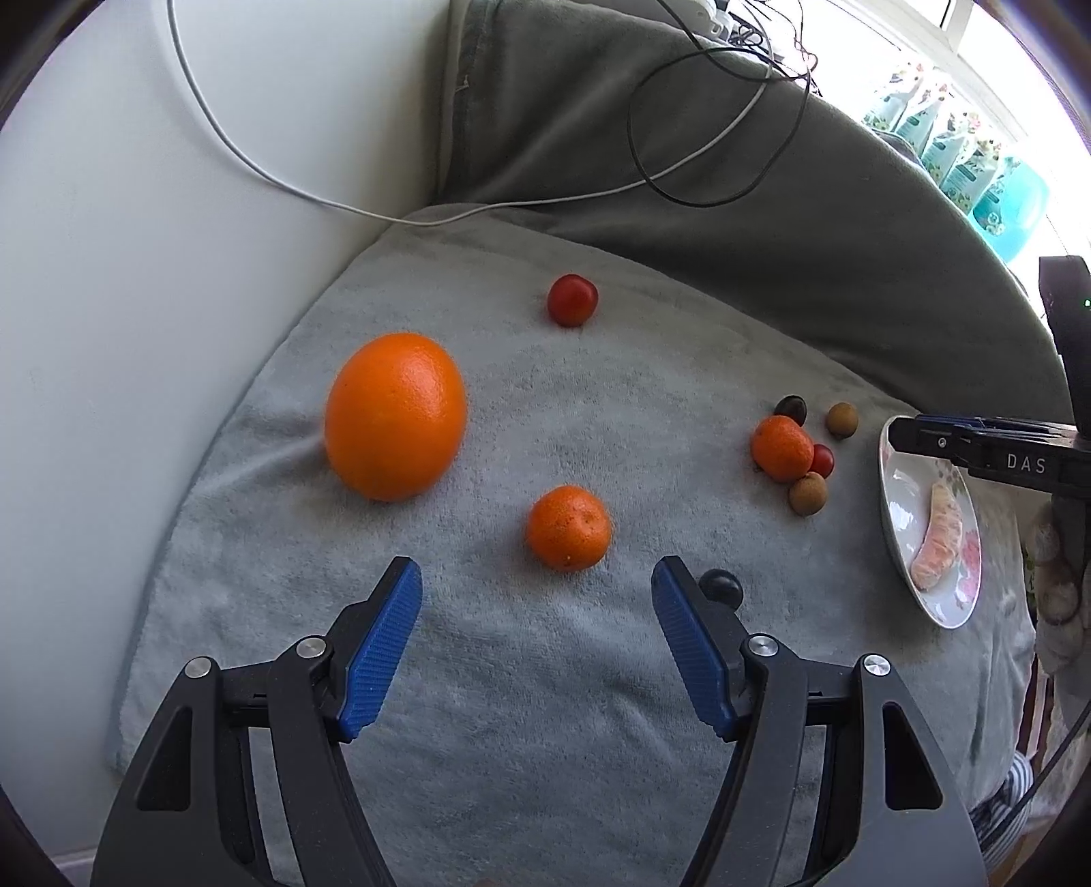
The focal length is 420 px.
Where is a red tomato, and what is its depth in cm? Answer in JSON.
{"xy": [573, 297], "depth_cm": 24.3}
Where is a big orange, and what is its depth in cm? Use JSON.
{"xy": [395, 408], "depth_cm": 15.1}
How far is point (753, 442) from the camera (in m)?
0.226
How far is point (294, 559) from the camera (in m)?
0.162
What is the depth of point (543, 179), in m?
0.291
